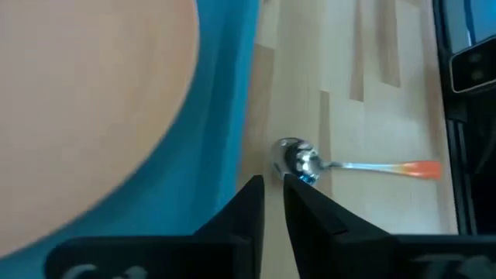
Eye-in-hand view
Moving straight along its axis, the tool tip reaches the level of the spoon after 6.1cm.
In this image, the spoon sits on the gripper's right.
